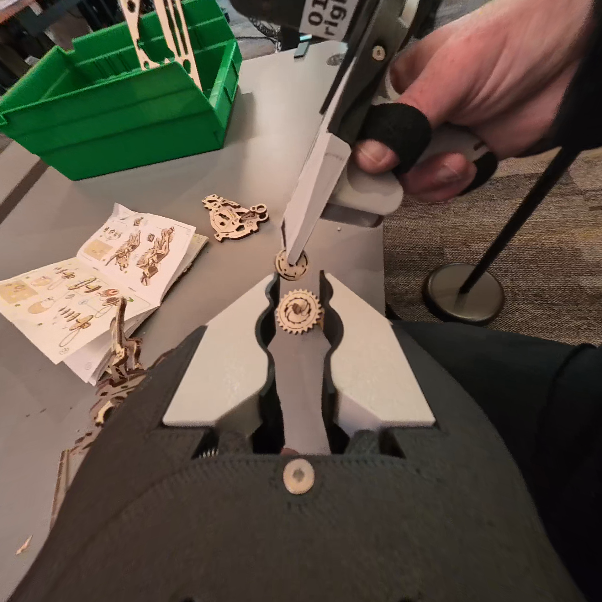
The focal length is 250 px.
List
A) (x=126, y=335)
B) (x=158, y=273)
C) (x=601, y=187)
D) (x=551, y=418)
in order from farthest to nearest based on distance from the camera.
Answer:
(x=601, y=187) > (x=158, y=273) > (x=126, y=335) > (x=551, y=418)

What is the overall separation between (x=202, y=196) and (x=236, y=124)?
0.495 ft

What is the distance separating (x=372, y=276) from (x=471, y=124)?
114 millimetres

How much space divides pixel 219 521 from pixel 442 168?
18.8 cm

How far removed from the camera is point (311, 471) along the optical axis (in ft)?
0.17

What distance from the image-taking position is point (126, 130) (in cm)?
33.0

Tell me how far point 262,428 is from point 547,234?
1221mm

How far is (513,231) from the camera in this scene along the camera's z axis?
1.912ft

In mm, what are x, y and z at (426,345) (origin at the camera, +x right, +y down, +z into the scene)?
(124, 44, 250)

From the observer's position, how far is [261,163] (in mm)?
325

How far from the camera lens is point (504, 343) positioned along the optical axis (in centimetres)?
22.7

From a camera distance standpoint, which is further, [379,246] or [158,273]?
[158,273]

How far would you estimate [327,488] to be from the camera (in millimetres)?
47

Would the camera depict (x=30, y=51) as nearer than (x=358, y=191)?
No

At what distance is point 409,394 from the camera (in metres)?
0.07

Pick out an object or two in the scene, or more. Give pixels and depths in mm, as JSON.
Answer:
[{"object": "grey table", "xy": [196, 160], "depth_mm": 359}, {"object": "open instruction booklet", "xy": [97, 286], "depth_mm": 269}, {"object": "flat wooden subassembly", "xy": [234, 221], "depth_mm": 279}, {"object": "small round wooden disc", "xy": [289, 269], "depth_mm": 149}, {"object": "green bin", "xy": [130, 97], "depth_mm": 294}, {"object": "toothed wooden gear", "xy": [300, 312], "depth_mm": 182}]

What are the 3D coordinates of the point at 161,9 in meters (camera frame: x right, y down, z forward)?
(-0.203, -0.424, 0.368)

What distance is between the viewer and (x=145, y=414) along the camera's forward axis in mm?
64
